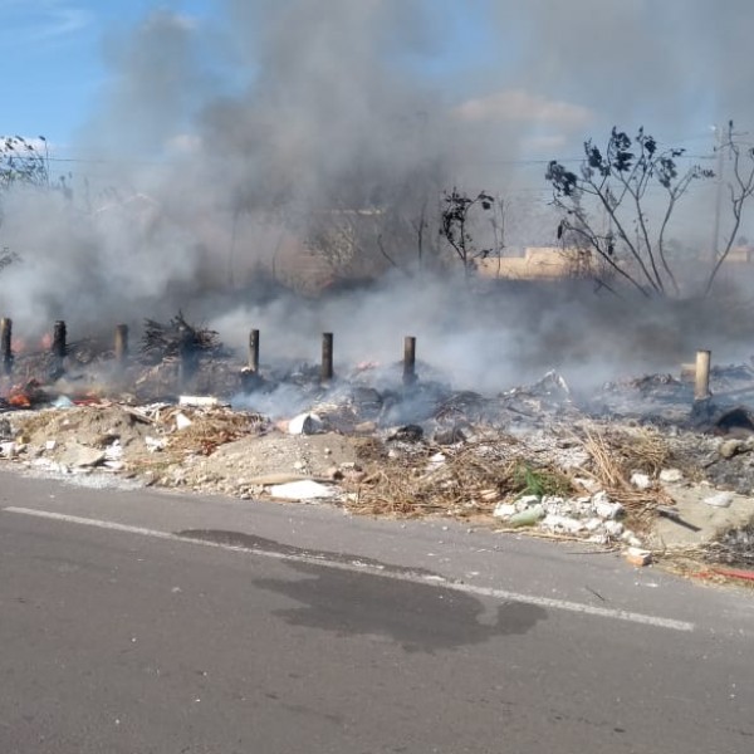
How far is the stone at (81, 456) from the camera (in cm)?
706.2
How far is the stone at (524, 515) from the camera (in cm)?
538.7
